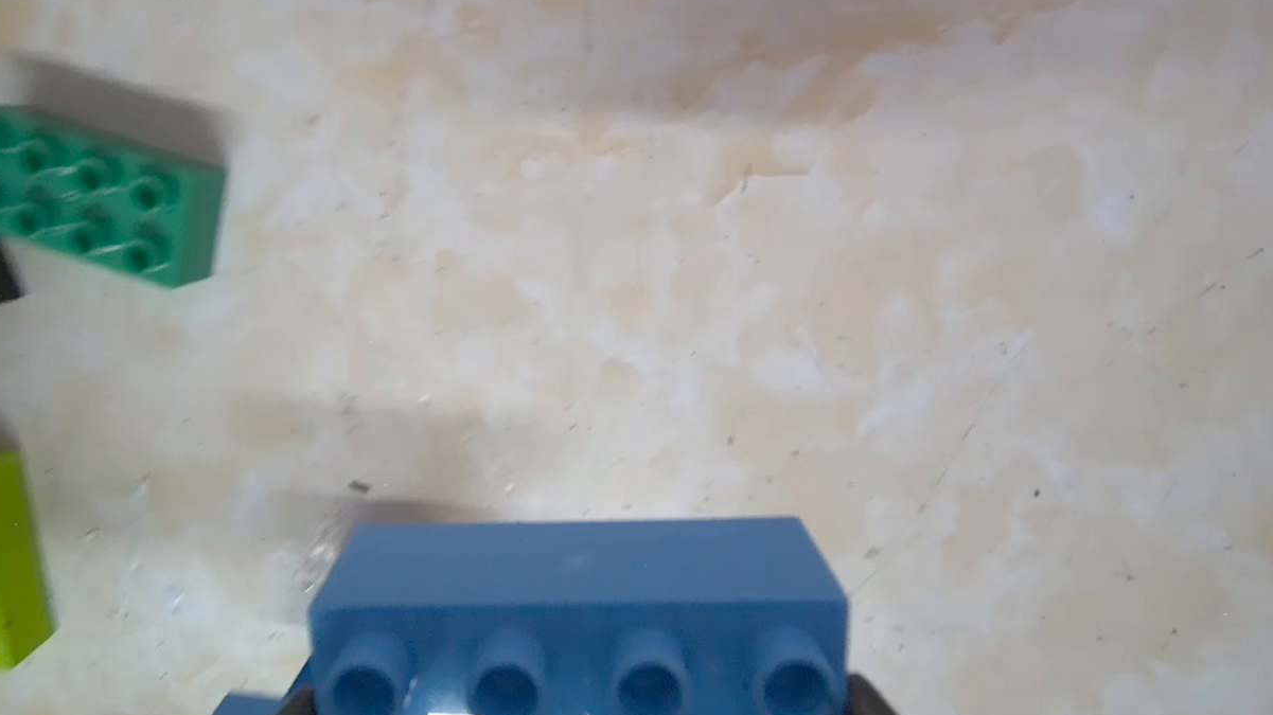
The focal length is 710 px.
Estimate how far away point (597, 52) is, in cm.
19.3
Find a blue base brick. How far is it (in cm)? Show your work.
Position in the image: (641, 647)
Opposite edges: (317, 694), (845, 686)
Apparent span = √((845 − 317)² + (694 − 686)²) = 528 px
Physical span ≈ 5.9 cm
Distance from the camera = focal length × physical span / apparent span = 710 × 5.9 / 528 = 7.9 cm
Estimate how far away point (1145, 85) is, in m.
0.182
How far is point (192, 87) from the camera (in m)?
0.204
